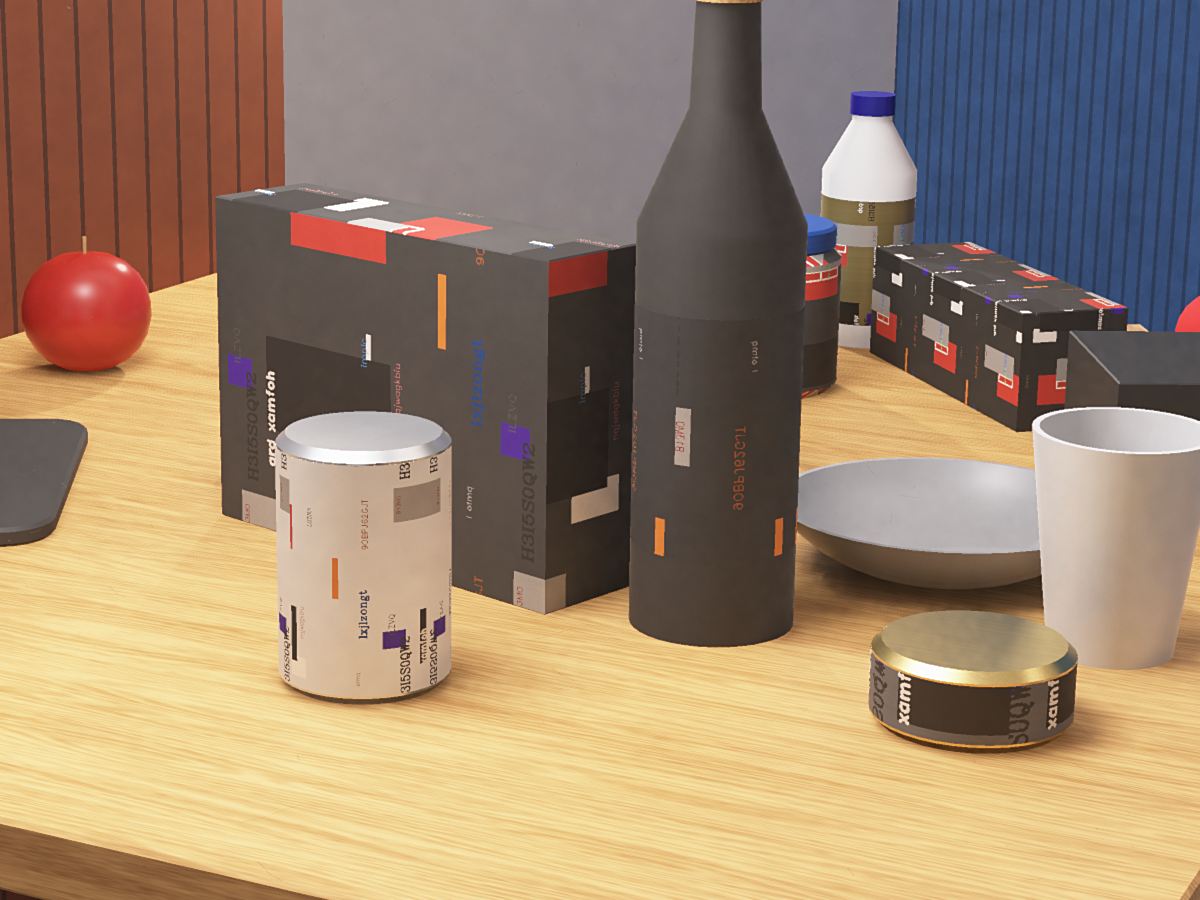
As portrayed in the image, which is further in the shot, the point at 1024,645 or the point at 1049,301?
the point at 1049,301

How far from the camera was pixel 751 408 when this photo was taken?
1.18 m

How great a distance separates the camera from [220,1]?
194.9 centimetres

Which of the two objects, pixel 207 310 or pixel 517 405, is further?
pixel 207 310

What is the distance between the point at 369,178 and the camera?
4716mm

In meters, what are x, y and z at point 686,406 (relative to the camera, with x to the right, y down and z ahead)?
(0.038, -0.019, 1.175)

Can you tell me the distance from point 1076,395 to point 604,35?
3.49m

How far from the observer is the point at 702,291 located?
1.16m

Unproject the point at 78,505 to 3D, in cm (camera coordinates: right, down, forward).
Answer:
(-27.2, 2.9, 140.0)

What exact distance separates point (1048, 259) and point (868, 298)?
3247mm

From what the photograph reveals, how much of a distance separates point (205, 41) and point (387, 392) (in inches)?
28.76

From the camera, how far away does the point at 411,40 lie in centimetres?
469.6

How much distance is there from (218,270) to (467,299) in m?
0.18

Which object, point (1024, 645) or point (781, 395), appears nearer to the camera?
point (1024, 645)

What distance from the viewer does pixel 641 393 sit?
1.19 meters

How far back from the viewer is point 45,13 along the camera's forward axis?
176.8cm

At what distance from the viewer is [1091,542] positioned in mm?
1163

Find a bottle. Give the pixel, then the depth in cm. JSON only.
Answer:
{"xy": [867, 204], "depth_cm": 176.0}
